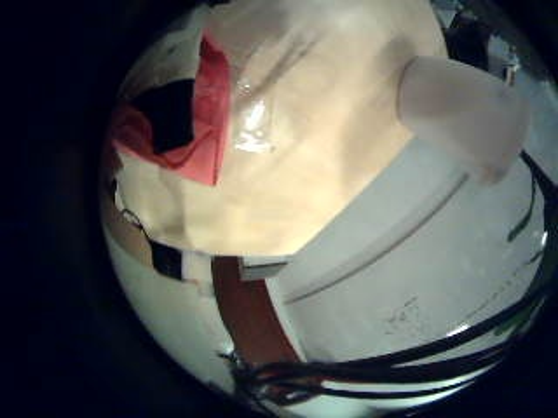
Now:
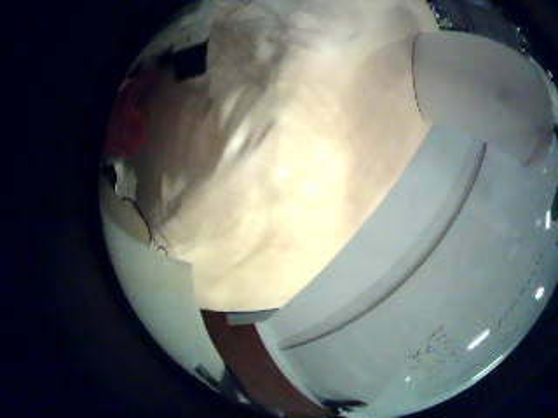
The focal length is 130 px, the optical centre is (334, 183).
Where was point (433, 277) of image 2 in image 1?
[414, 252]
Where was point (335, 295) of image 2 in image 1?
[334, 254]
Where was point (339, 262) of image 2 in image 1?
[340, 226]
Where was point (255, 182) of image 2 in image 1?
[293, 176]
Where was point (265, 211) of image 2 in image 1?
[296, 189]
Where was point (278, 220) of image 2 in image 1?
[302, 193]
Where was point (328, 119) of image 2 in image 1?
[329, 146]
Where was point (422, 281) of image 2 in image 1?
[405, 253]
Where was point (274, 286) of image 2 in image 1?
[292, 234]
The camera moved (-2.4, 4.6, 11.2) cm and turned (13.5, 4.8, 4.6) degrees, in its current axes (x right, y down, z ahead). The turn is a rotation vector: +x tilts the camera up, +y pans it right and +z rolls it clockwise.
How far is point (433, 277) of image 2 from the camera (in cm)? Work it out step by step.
In image 1: (414, 252)
Lens distortion: too large to triangulate
Estimated depth ≈ 39.4 cm
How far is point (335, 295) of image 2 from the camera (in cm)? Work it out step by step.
In image 1: (334, 254)
Lens distortion: too large to triangulate
Estimated depth ≈ 60.9 cm
